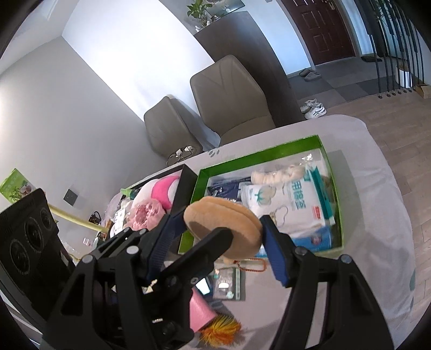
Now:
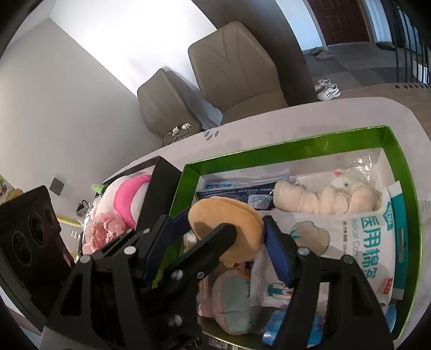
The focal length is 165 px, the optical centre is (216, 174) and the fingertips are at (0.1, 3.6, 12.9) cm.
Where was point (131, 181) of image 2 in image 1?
[165, 179]
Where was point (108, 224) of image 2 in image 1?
[151, 205]
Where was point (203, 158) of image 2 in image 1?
[211, 164]
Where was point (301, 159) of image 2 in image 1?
[271, 161]
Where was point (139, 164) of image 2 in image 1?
[165, 171]
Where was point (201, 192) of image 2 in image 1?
[210, 187]
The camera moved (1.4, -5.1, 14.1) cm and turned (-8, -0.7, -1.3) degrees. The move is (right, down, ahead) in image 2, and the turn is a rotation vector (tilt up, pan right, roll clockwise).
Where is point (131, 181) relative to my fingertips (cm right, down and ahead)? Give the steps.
In image 1: (165, 179)
Lens distortion: too large to triangulate
Depth by eye ≈ 21.5 cm
Right of the camera ≈ -12.1 cm
Down from the camera ≈ 1.0 cm
From the fingertips = (right, down, depth) - fingertips = (-12.1, 1.0, 21.5) - (0.1, 3.6, 12.9) = (-12.2, -2.6, 8.6) cm
If I closed now, would that point be between the fingertips? no
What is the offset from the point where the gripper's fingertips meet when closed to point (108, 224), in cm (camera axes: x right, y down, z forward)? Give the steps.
In image 1: (151, 205)
Lens distortion: too large to triangulate
Depth by eye ≈ 18.1 cm
Right of the camera ≈ -14.5 cm
Down from the camera ≈ 6.7 cm
From the fingertips = (right, down, depth) - fingertips = (-14.5, 6.7, 18.1) - (0.1, 3.6, 12.9) = (-14.6, 3.1, 5.2) cm
If I closed now, would that point be between the fingertips? no
